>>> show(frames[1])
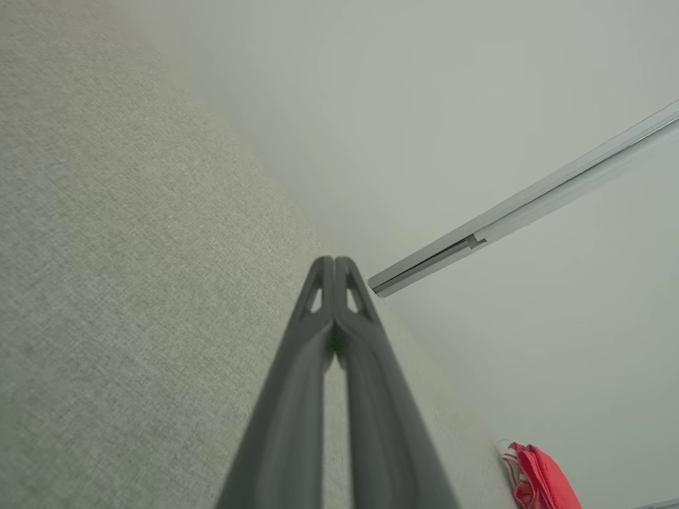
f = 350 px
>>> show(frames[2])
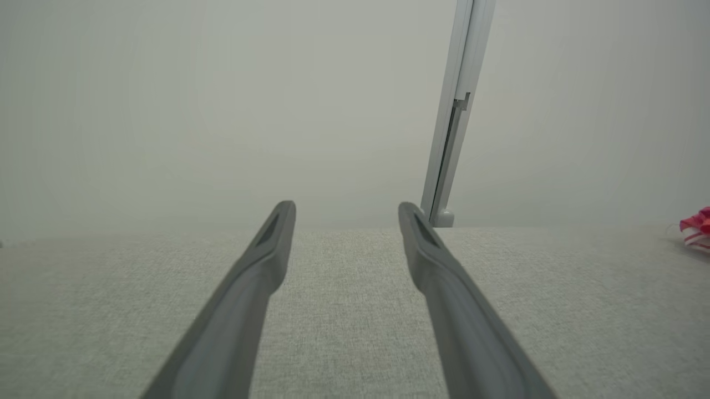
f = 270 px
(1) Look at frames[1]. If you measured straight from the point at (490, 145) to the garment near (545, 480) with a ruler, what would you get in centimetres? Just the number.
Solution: 54.7
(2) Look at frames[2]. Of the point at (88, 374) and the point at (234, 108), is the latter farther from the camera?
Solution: yep
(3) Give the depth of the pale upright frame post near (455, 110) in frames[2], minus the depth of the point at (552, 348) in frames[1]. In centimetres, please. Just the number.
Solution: -25.2
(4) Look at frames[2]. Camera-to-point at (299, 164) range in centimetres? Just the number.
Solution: 57.4
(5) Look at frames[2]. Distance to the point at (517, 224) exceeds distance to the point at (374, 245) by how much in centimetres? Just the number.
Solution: 40.0
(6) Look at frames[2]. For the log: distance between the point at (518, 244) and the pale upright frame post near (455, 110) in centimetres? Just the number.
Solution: 35.2
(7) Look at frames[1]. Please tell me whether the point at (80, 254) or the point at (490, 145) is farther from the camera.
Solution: point at (490, 145)
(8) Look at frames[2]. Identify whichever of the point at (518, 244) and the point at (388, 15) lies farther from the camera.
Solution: point at (388, 15)
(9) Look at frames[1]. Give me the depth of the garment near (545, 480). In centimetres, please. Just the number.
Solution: 48.8
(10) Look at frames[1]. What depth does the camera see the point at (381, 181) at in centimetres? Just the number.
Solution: 70.3
